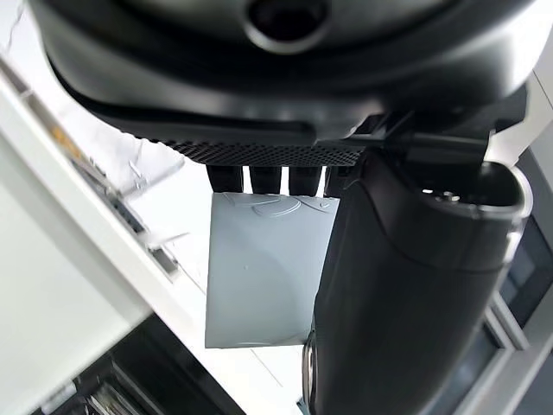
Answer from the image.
I'm checking: point column 65, row 214 further than 30 centimetres from the camera? Write 1 for yes and 0 for no.
1
I'm checking: point column 118, row 347 further than 70 centimetres from the camera? Write 1 for yes and 0 for no.
0
I'm checking: point column 257, row 141 further than 13 centimetres from the camera? Write 1 for yes and 0 for no.
0
I'm checking: point column 92, row 213 further than 69 centimetres from the camera? Write 1 for yes and 0 for no.
0
I'm checking: point column 361, row 330 further than 3.4 centimetres from the camera? Write 1 for yes and 0 for no.
1
I'm checking: point column 294, row 143 further than 3 centimetres from the camera? Write 1 for yes and 0 for no.
1
Give me the range from the camera to point column 22, row 206. Use cm. Round it.
around 41 centimetres
Please determine how far apart point column 294, row 143 and point column 92, row 213 are. Use cm. Round it.
around 49 centimetres
